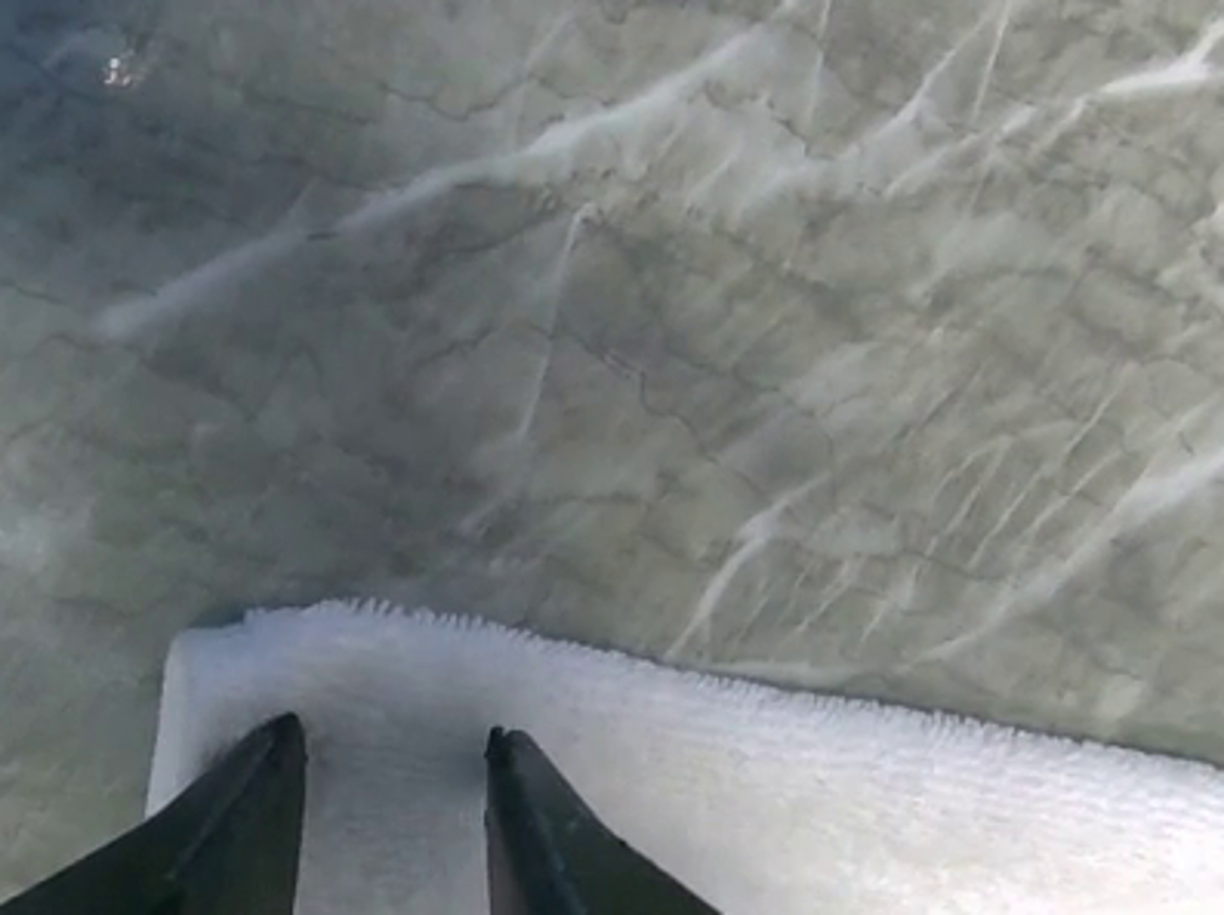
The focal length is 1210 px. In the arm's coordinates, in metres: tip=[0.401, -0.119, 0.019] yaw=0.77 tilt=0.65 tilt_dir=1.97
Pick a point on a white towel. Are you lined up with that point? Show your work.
White towel: at (895, 845)
Where the gripper would land, going straight down: (379, 735)
Offset right in the image ≈ 0.077 m
Offset up in the image ≈ -0.024 m
Image right, in the arm's axes = (cos(yaw), sin(yaw)) = (cos(0.77), sin(0.77)) = (0.718, 0.696)
Image up, in the arm's axes = (-sin(yaw), cos(yaw)) = (-0.696, 0.718)
Move = offset right · image right + offset up · image up = 0.077 · (0.718, 0.696) + (-0.024) · (-0.696, 0.718) = (0.072, 0.036) m
Target = tip + move = (0.401, -0.119) + (0.072, 0.036) = (0.473, -0.083) m
Length of the move = √(0.072² + 0.036²) = 0.080 m
Lined up (within 0.02 m)? 0.080 ≥ 0.02, so no
